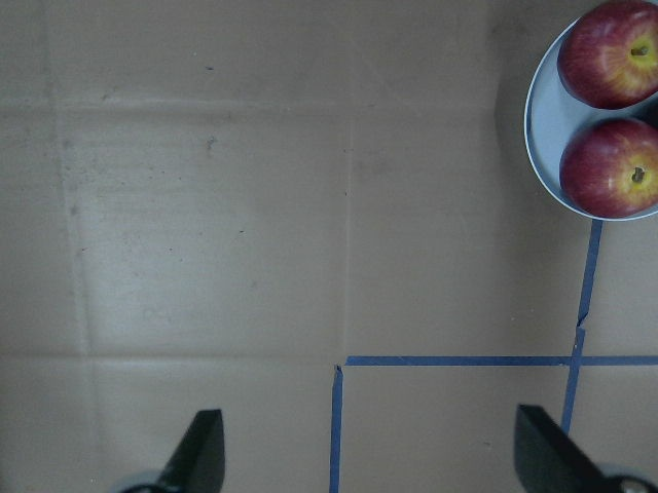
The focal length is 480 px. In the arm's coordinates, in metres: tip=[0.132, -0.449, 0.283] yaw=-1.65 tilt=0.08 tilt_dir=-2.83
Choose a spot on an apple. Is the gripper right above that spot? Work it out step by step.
Apple: pixel (609, 164)
Going straight down, the gripper lands at: (336, 256)
Gap right in the image ≈ 0.208 m
Gap up in the image ≈ 0.078 m
Image right, in the arm's axes = (cos(yaw), sin(yaw)) = (cos(-1.65), sin(-1.65)) = (-0.079, -0.997)
Image up, in the arm's axes = (-sin(yaw), cos(yaw)) = (0.997, -0.079)
Move = gap right * image right + gap up * image up = 0.208 * (-0.079, -0.997) + 0.078 * (0.997, -0.079) = (0.061, -0.214) m
Target = tip + move = (0.132, -0.449) + (0.061, -0.214) = (0.193, -0.663) m
Length of the move = sqrt(0.061^2 + (-0.214)^2) = 0.223 m
Lined up (within 0.02 m)? 0.223 >= 0.02, so no
